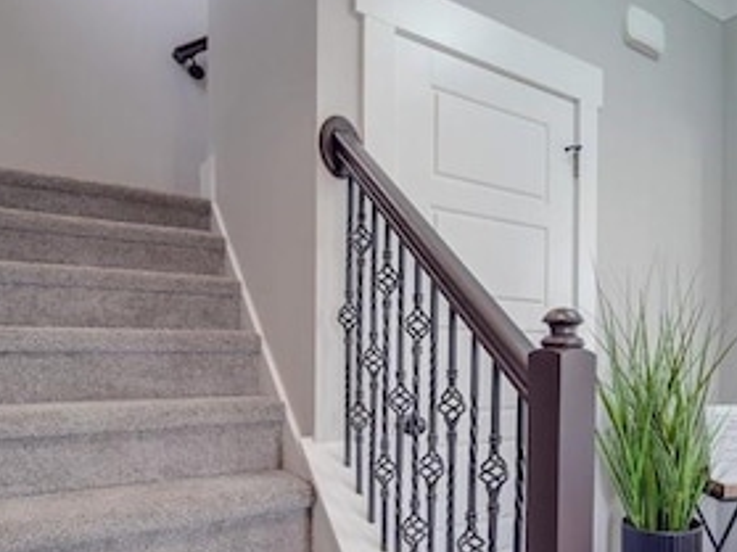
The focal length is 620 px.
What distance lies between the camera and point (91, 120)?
12.2 feet

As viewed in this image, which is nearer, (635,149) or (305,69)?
(305,69)

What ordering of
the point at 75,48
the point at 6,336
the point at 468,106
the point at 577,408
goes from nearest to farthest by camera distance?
the point at 577,408 < the point at 6,336 < the point at 468,106 < the point at 75,48

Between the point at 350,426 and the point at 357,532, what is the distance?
299 millimetres

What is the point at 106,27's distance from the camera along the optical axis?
12.5 feet

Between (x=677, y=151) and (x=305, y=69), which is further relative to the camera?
(x=677, y=151)

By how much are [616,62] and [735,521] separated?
204 centimetres

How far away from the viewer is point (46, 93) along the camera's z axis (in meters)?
3.66

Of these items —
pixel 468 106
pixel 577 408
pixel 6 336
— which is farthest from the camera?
pixel 468 106

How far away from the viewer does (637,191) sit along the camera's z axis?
2480mm

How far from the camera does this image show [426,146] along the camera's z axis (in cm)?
206

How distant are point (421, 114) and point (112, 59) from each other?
7.56 feet

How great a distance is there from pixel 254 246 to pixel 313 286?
46 centimetres

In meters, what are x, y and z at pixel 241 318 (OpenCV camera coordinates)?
(-0.38, 0.16, 2.23)

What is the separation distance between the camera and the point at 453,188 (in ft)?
6.88

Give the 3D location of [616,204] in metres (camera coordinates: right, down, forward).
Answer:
(1.02, -0.29, 2.42)

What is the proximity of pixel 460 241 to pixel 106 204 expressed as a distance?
132 cm

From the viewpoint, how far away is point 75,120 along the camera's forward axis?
369 centimetres

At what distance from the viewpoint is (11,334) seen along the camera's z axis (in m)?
1.82

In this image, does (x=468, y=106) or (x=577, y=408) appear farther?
(x=468, y=106)

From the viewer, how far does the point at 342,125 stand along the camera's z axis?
5.97ft

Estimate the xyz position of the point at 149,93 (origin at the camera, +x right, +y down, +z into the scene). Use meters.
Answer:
(-1.05, -0.91, 3.86)

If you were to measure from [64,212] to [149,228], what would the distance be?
1.23 ft
